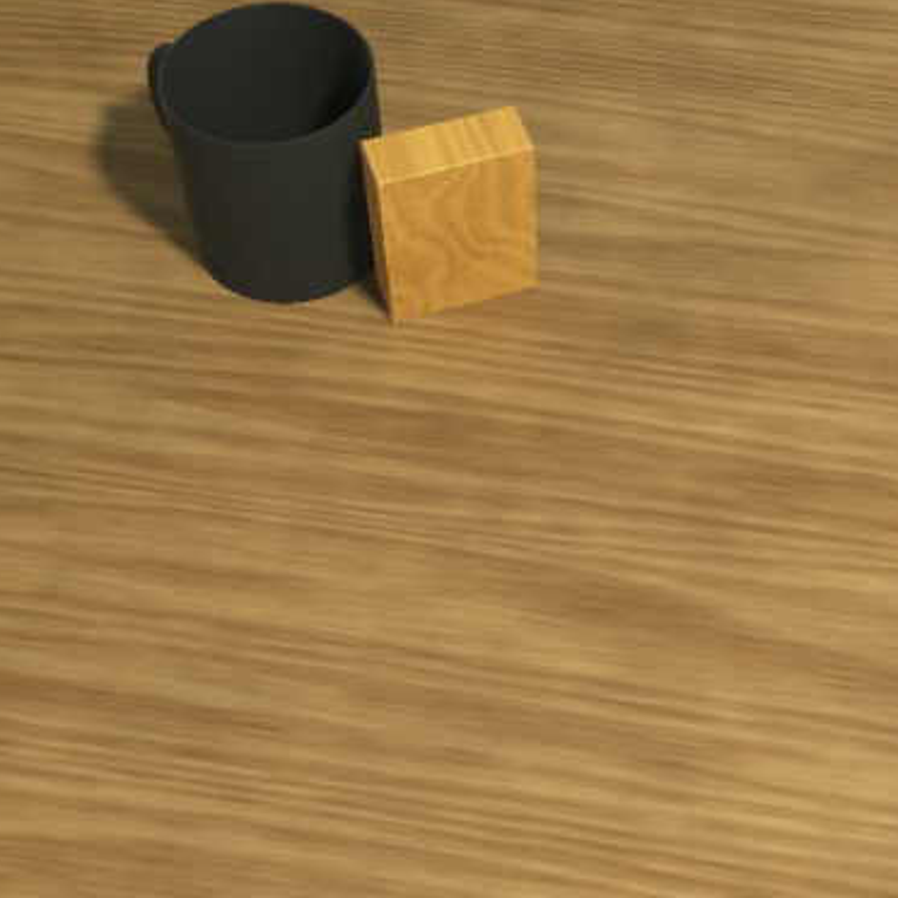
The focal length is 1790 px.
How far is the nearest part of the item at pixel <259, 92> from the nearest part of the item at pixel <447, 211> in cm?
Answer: Around 0.6 cm
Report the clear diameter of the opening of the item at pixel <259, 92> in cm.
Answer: Around 8.8 cm
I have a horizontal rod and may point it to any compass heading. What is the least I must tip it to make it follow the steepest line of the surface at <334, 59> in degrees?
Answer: Around 90 deg
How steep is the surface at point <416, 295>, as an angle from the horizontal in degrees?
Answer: Around 90 deg
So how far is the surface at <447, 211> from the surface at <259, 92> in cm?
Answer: Around 12.8 cm
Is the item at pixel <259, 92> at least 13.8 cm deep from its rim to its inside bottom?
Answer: No
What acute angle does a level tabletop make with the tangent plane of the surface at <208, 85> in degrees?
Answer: Around 90 deg
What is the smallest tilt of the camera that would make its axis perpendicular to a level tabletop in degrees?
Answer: Around 37 deg
